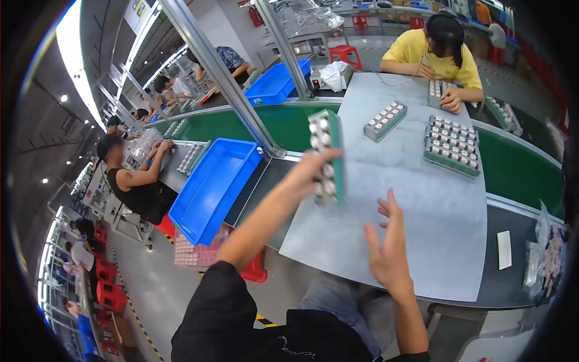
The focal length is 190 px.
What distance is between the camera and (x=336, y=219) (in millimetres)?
463

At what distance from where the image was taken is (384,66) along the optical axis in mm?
753

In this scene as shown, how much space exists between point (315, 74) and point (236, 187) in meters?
0.661

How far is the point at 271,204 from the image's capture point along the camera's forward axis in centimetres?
34.6

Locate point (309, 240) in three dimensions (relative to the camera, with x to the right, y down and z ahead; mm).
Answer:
(37, 152, 459)

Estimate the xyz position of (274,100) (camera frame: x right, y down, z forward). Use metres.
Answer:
(-0.113, -0.428, 0.914)

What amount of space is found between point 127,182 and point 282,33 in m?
1.277

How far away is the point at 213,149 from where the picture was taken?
82.0 cm

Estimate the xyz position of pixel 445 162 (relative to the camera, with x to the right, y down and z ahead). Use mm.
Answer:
(431, -56, 401)

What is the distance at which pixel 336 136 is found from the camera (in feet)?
1.237

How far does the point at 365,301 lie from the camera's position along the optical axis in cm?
56.3

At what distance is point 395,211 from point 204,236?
56.7 centimetres

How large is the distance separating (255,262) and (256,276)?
15.3cm

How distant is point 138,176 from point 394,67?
1638 mm

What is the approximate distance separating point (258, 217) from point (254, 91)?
0.905 meters

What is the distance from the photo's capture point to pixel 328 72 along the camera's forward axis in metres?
0.754

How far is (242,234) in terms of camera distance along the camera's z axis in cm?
33.4

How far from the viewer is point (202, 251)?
87.3cm
